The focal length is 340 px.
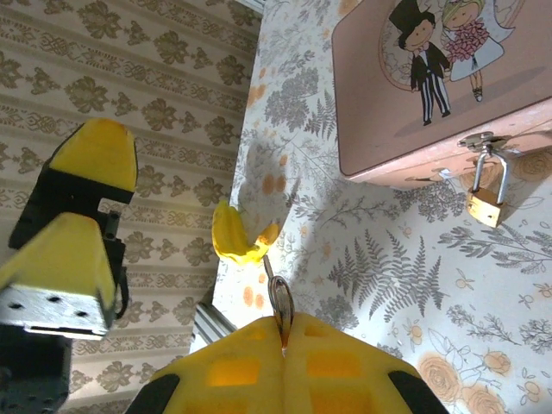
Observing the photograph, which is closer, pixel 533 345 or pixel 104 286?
pixel 104 286

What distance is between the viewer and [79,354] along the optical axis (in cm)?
67.1

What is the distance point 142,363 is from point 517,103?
31.91 inches

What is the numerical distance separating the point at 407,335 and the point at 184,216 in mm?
552

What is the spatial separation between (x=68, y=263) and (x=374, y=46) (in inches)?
11.71

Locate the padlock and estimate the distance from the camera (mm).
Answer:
(487,203), 267 mm

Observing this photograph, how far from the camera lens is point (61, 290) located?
0.153 m

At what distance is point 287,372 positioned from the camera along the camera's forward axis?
64 mm

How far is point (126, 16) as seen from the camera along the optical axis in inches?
25.50

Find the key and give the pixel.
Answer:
(279, 302)

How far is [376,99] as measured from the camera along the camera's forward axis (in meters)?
0.299

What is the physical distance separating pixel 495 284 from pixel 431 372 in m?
0.104

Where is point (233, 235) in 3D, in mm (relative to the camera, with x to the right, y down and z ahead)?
(-83, 52, 617)

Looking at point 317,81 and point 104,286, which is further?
point 317,81

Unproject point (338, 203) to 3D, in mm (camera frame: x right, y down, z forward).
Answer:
(79, -4, 445)

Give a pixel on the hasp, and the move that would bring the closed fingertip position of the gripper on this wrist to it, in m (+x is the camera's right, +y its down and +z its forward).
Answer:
(479, 142), offset (0.140, -0.081, 0.142)

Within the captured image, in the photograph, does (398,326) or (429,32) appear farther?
(398,326)

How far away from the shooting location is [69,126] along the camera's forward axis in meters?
0.619

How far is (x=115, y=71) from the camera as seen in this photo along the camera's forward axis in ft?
2.131

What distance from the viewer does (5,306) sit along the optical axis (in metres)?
0.154
